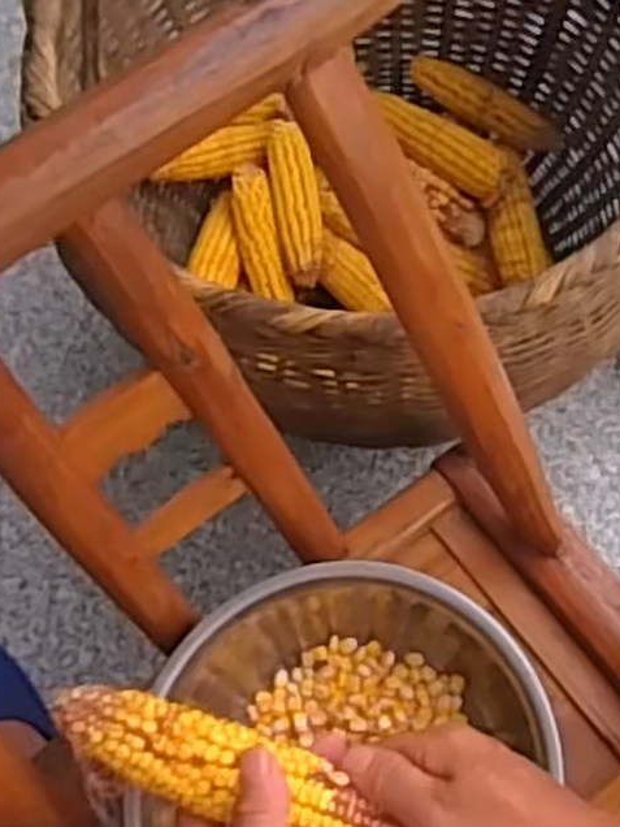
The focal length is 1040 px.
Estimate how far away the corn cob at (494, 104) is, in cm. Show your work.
Edges: (409, 65), (560, 146)
Physical size ≈ 17.1 cm
Size in pixels = √((560 − 409)² + (146 − 65)²) = 171 px
Distance from the camera = focal length × physical size ÷ size in pixels = 1040 × 17.1 ÷ 171 = 104.0 cm
